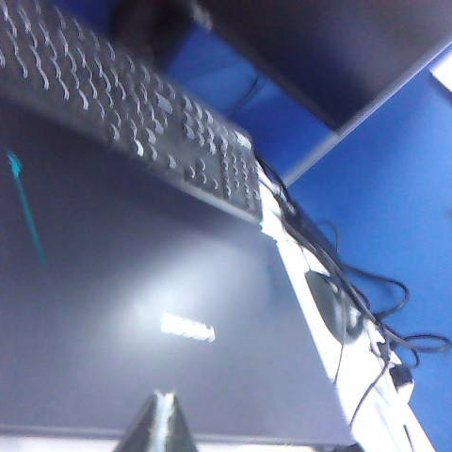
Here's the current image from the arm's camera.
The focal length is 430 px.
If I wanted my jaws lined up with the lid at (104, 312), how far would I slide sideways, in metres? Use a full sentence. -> I need to move sideways to line up with the lid at (104, 312), and the move is 0.057 m to the left.
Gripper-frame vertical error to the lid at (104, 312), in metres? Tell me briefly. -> Shift 0.103 m down.
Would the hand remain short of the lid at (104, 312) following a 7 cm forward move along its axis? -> Yes.
